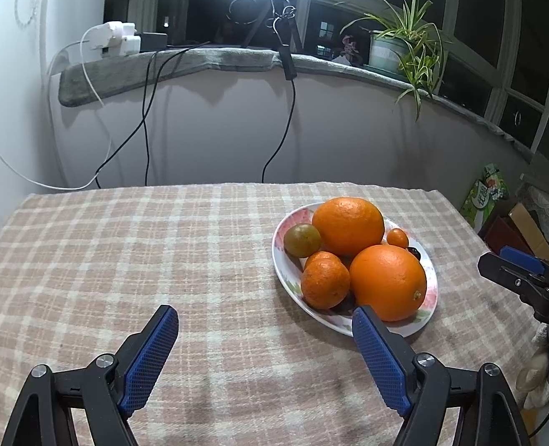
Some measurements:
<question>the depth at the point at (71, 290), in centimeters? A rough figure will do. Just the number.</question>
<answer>19</answer>
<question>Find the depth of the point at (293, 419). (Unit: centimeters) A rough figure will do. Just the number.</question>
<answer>14</answer>
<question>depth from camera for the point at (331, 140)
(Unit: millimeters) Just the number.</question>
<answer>529</answer>
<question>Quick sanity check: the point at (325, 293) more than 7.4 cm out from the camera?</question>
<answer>yes</answer>
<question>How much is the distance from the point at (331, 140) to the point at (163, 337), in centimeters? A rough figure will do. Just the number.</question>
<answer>52</answer>
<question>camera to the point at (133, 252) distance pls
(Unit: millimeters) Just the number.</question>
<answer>243</answer>
